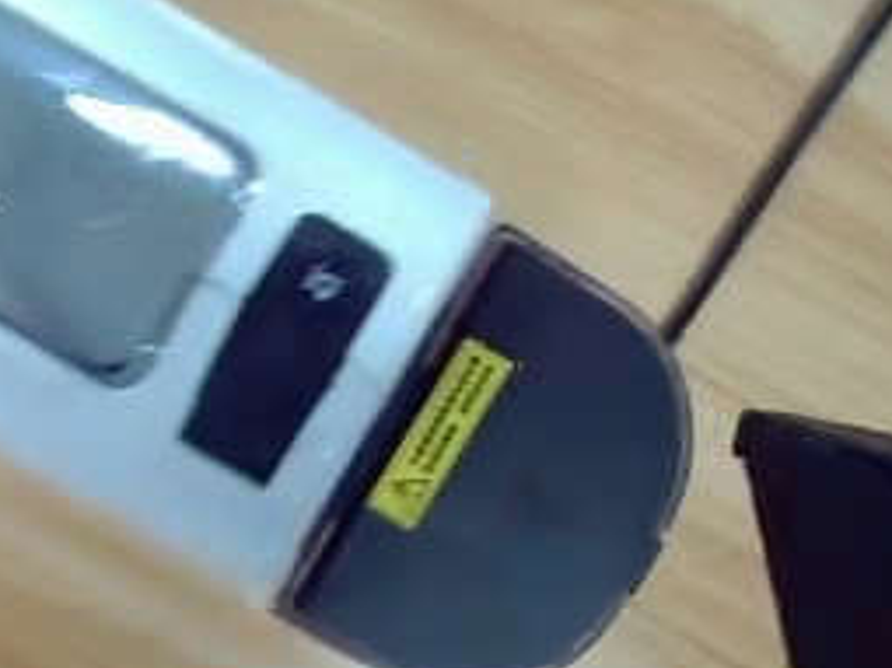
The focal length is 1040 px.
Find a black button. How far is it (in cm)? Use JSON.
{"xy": [288, 337], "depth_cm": 18.7}
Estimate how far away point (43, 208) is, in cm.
18.7
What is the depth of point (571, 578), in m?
0.238
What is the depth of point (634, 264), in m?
0.403
